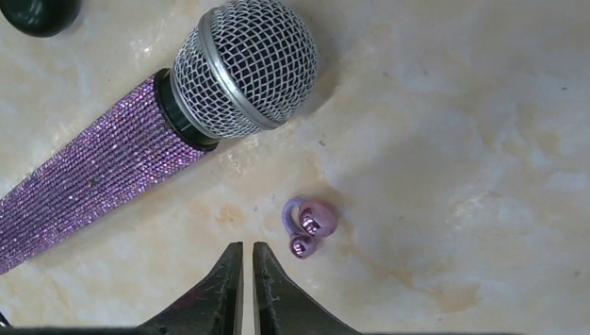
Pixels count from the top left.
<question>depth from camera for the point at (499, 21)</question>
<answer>16.0 cm</answer>
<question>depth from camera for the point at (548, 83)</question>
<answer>16.0 cm</answer>
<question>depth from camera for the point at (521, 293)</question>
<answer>17.8 cm</answer>
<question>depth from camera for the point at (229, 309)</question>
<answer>8.2 cm</answer>
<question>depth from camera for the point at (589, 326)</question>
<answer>17.4 cm</answer>
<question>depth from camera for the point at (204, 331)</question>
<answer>6.8 cm</answer>
